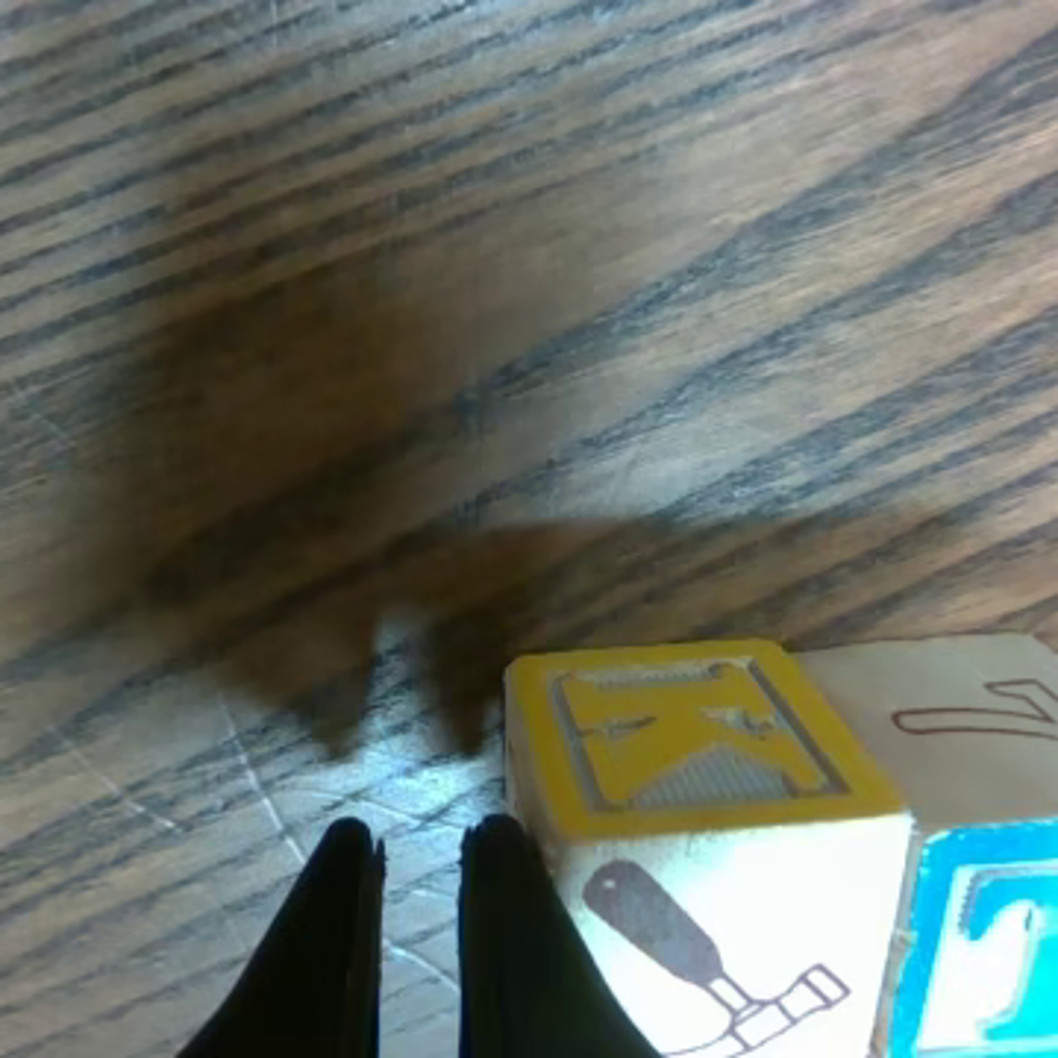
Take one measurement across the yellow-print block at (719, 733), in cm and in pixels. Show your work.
True size ≈ 3.0 cm
Opposite edges: (524, 750), (840, 724)
Size in pixels = √((840 - 524)² + (750 - 724)²) = 317 px
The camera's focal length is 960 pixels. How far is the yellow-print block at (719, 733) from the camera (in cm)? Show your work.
Distance from the camera = focal length × true size / size in pixels = 960 × 3.0 / 317 = 9.1 cm
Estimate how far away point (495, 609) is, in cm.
10.1
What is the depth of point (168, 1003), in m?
0.120
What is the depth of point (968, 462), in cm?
9.7
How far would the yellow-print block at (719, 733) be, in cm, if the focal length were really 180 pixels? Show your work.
Distance from the camera = focal length × true size / size in pixels = 180 × 3.0 / 317 = 1.7 cm
